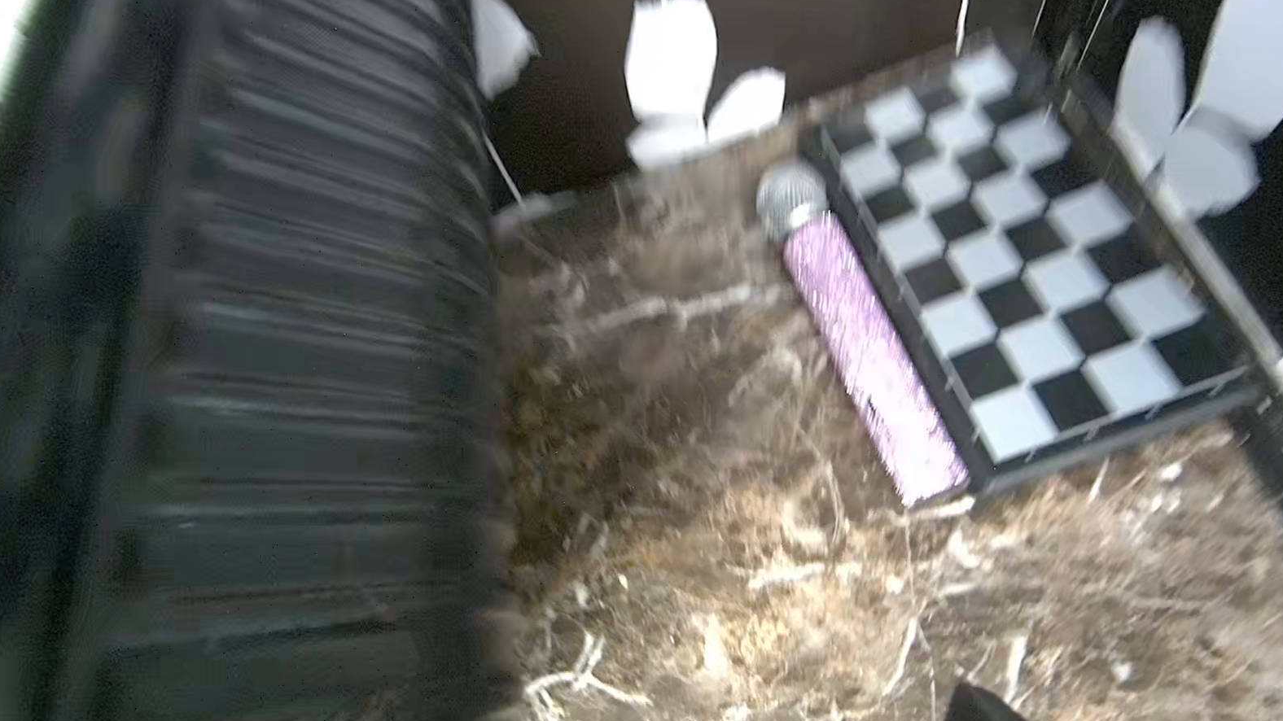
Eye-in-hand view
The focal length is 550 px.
Question: How big is the purple glitter microphone located at x=861, y=343 along its longest side? A rough figure will do.
Answer: About 23 cm.

Question: Distance, the checkerboard located at x=1022, y=260 to the purple glitter microphone located at x=861, y=343? A rough figure will do.
Answer: About 11 cm.

